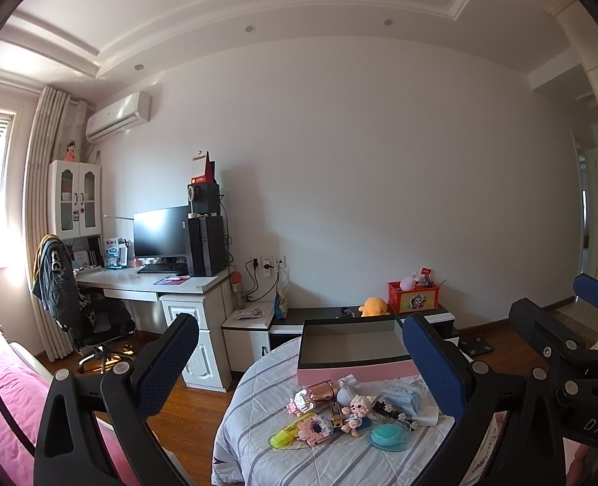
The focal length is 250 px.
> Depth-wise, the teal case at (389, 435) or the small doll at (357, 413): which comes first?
the teal case
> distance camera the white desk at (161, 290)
122.9 cm
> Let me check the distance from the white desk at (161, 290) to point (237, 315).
51.6 cm
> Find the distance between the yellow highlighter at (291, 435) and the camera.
31.5 cm
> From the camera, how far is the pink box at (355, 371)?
45.8 cm
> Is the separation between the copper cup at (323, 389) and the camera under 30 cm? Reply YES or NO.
NO
